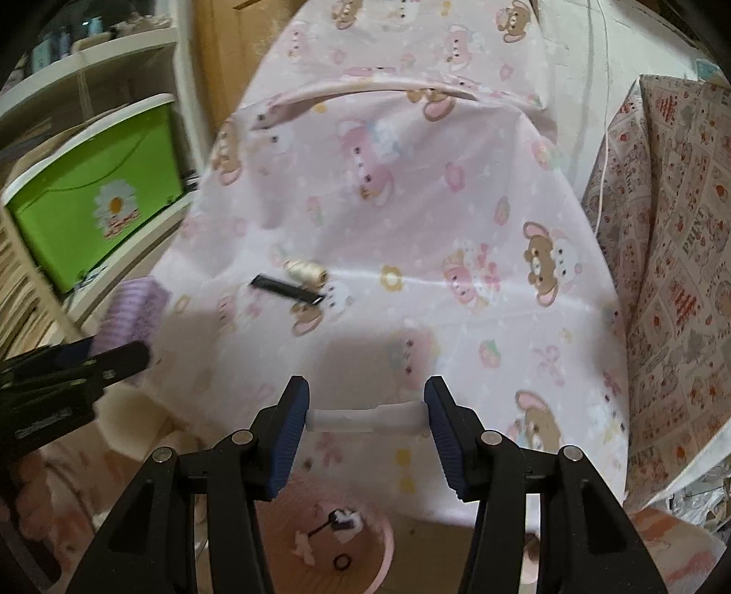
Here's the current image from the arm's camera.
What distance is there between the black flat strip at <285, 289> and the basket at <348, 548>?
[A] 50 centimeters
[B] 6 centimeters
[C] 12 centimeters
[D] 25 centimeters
A
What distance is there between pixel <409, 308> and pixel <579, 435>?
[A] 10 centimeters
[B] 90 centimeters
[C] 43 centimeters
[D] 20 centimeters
D
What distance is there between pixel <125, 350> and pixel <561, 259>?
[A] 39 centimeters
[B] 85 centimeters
A
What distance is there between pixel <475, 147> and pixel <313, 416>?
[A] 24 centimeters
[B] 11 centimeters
A
